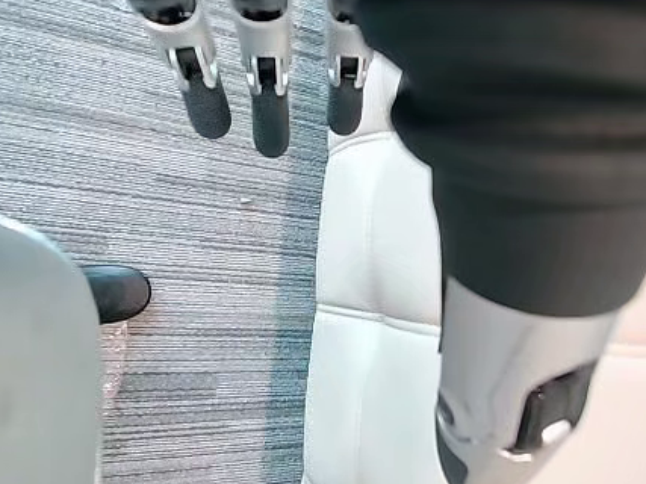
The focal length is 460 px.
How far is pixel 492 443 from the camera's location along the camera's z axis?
0.272 feet

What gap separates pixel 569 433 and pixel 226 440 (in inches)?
22.59

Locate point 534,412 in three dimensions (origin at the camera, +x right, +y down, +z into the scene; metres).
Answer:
(0.035, 0.028, 0.074)

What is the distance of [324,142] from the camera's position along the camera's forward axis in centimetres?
68.5

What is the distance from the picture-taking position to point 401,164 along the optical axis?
40.9 centimetres

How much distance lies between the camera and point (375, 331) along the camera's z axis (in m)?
0.417

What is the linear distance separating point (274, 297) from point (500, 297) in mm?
581

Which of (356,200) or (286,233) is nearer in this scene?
(356,200)

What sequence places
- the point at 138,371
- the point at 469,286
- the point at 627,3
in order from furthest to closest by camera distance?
the point at 138,371 > the point at 469,286 > the point at 627,3

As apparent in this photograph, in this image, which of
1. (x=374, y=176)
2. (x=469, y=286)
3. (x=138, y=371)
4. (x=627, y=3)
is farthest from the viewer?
(x=138, y=371)

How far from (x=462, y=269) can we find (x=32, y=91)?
617 mm

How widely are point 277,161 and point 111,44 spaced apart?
0.252m

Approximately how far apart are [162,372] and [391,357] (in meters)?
0.317

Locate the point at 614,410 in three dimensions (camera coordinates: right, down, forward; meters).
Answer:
(0.192, 0.111, 0.300)

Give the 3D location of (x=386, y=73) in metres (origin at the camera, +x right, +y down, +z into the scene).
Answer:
(0.064, -0.168, 0.455)

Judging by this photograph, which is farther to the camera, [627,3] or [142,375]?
[142,375]

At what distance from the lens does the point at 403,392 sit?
36.9cm

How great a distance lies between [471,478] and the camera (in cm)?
9.4

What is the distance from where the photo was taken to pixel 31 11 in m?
0.543

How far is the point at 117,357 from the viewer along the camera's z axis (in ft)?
1.792

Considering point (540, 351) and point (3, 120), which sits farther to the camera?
point (3, 120)

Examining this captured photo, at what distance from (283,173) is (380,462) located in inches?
16.03

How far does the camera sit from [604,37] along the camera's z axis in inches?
1.76
